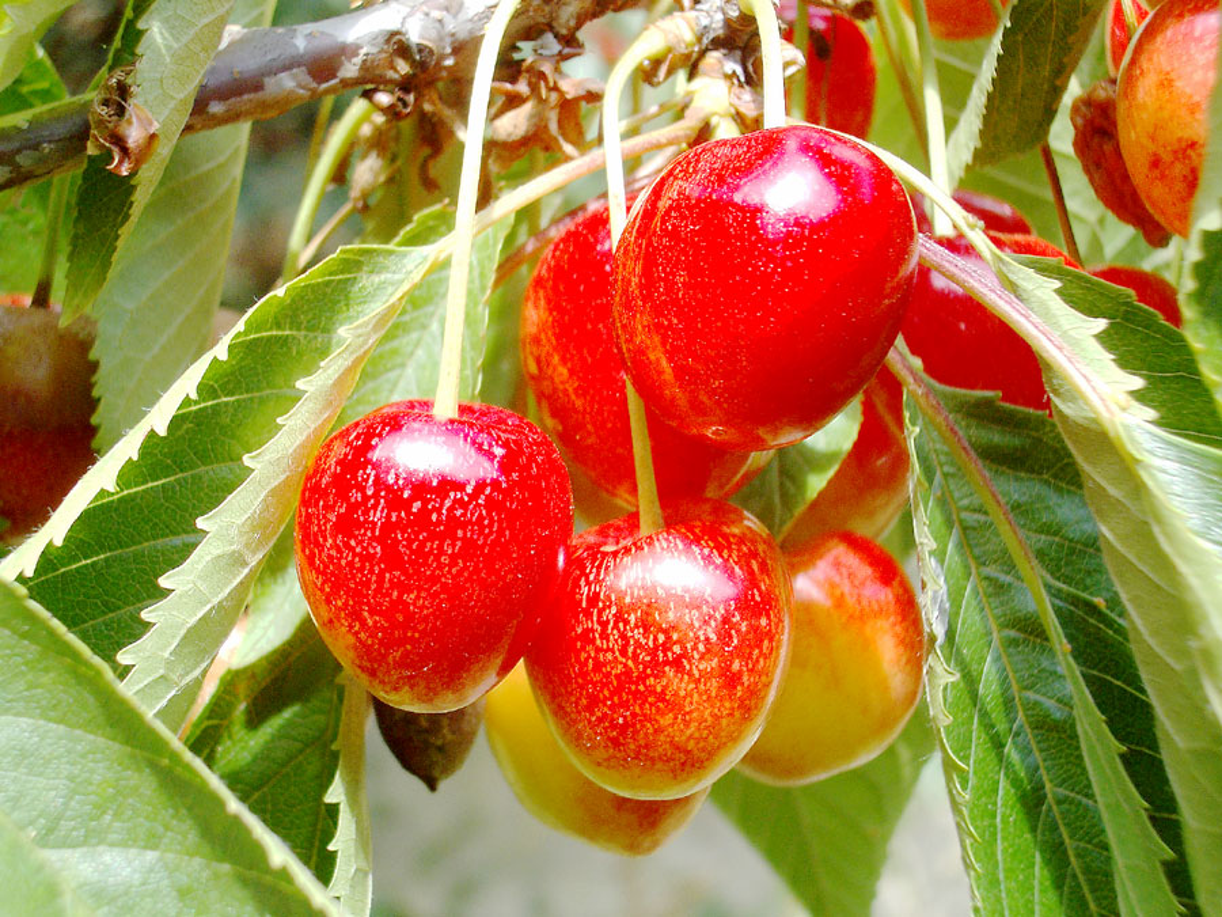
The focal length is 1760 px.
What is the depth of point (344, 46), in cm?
14.3
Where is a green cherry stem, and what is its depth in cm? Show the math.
Pixel: (619, 220)
Edges: (627, 49), (644, 534)
Apparent size = √((644 - 627)² + (534 - 49)²) = 485 px
Real size ≈ 3.6 cm
Distance = focal length · real size / apparent size = 1760 · 3.6 / 485 = 13.1 cm
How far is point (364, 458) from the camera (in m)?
0.117
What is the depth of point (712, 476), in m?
0.135
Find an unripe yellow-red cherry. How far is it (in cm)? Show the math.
Pixel: (842, 664)
Edges: (809, 781), (875, 545)
Apparent size = √((875 - 809)² + (781 - 545)²) = 245 px
Real size ≈ 2.0 cm
Distance = focal length · real size / apparent size = 1760 · 2.0 / 245 = 14.4 cm
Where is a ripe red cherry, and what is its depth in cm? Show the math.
Pixel: (762, 283)
Edges: (672, 424), (854, 141)
Apparent size = √((854 - 672)² + (424 - 141)²) = 336 px
Real size ≈ 2.2 cm
Distance = focal length · real size / apparent size = 1760 · 2.2 / 336 = 11.5 cm
